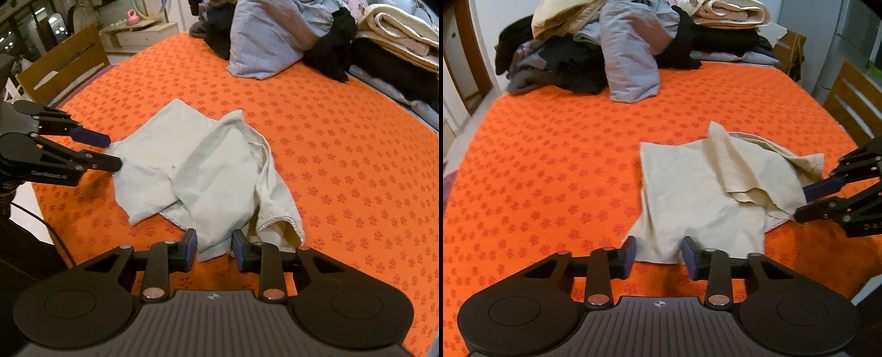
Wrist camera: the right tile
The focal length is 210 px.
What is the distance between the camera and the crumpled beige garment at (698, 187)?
0.194 meters
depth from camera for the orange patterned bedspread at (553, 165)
0.233 meters
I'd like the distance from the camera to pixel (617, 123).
0.280 meters
